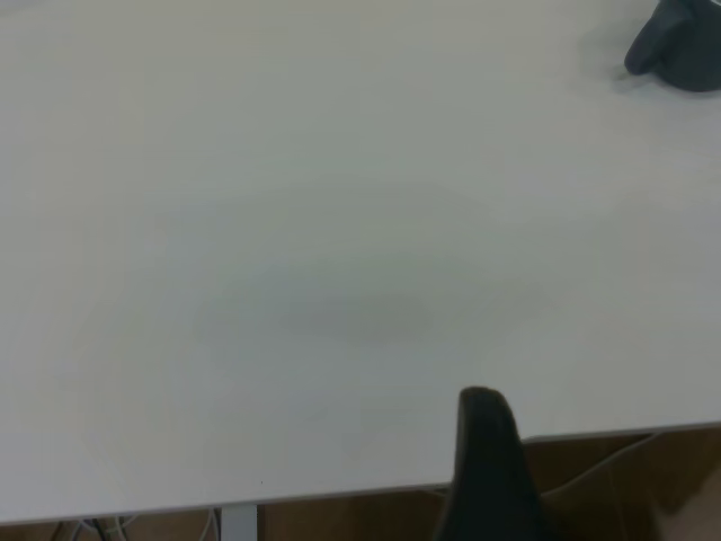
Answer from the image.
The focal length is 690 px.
[request] Tell me how far into the scene pixel (349, 313) sits, measured from the camera. Answer in inches.
[reply] 20.1 inches
[request] Compute the depth of pixel (42, 469) in camera coordinates. Answer in inches.
[reply] 18.5 inches
[request] How much distance separates the camera from pixel (366, 118) (inches)?
[reply] 22.9 inches
